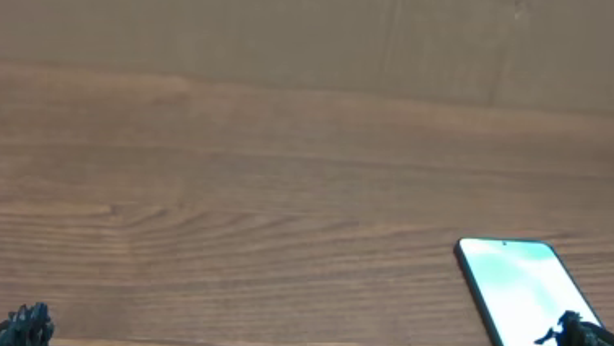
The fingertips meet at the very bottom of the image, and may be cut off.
(1) How far is the phone @ (522, 285) in front of your fingers, counting only the direction they point in cm? No need to be exact. Leave out the unit.
Solution: 21
(2) The phone @ (522, 285): left or right of the hand?
Solution: right
